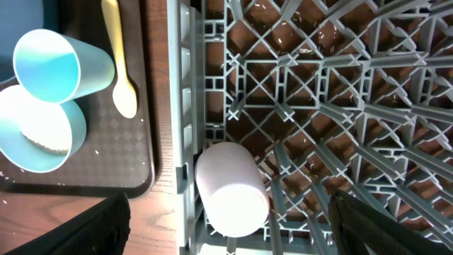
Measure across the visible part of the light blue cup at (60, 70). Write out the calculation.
Physical size: about 7.5 cm
Endpoints: (50, 102), (72, 38)
Size in the image = sqrt((72 - 50)^2 + (102 - 38)^2) = 68 px
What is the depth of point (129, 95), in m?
0.32
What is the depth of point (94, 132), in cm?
34.3
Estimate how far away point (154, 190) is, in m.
0.35
